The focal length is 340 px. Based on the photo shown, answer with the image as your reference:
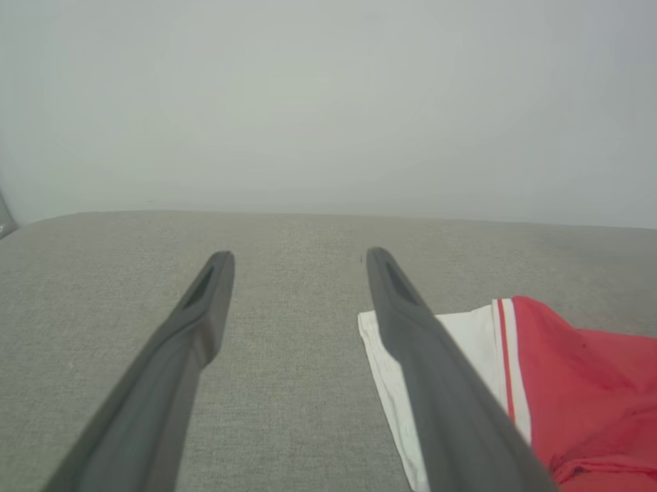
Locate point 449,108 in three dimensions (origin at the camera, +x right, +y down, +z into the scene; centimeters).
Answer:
(20.6, -23.7, 57.4)

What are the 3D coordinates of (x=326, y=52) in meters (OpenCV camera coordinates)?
(-0.003, -0.302, 0.511)

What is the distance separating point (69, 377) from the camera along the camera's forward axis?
23.7cm

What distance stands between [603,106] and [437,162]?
0.315 metres

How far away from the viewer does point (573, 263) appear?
1.369 feet

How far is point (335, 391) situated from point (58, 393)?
19.6 centimetres

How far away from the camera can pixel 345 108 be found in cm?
55.7

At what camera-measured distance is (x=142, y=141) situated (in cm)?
55.7

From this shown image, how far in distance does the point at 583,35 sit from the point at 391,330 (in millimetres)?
705

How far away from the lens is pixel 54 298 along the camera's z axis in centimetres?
30.0

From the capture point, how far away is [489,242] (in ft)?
1.465

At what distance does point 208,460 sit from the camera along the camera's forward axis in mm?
203

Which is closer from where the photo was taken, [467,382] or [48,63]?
[467,382]

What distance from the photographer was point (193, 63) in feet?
1.638

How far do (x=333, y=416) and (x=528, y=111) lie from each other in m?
0.615

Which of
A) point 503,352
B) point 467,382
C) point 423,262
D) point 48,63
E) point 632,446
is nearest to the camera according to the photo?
point 467,382

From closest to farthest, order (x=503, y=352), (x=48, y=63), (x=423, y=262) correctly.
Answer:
(x=503, y=352) → (x=423, y=262) → (x=48, y=63)

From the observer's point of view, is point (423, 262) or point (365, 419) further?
point (423, 262)

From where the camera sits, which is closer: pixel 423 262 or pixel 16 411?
pixel 16 411

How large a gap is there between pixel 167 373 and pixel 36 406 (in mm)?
243

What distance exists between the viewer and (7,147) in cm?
53.9

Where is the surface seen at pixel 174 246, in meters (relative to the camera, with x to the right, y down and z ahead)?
(-0.179, 0.000, 0.383)

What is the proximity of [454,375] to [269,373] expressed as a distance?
21.3cm
